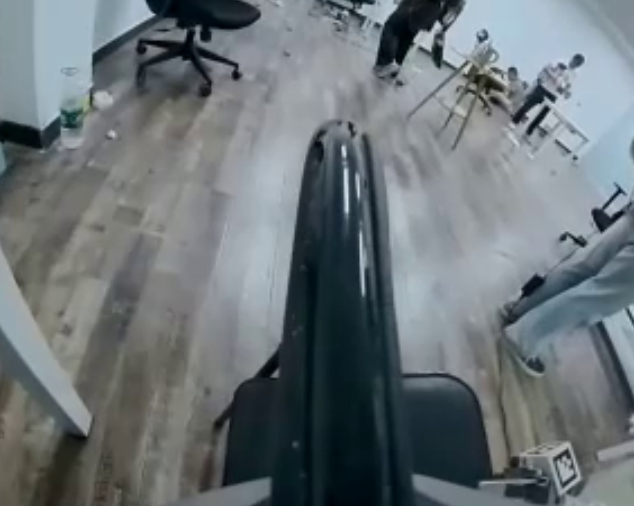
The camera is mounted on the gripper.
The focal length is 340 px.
Would the surface at (331, 70) be farther from the viewpoint than the surface at (268, 306)? Yes or no?
Answer:
Yes
Would the surface at (403, 333) be farther from the viewpoint than the surface at (183, 306)? Yes or no?
Answer:
Yes
Would the surface at (187, 50) be farther from the viewpoint than the surface at (554, 435)? Yes or no?
Answer:
Yes
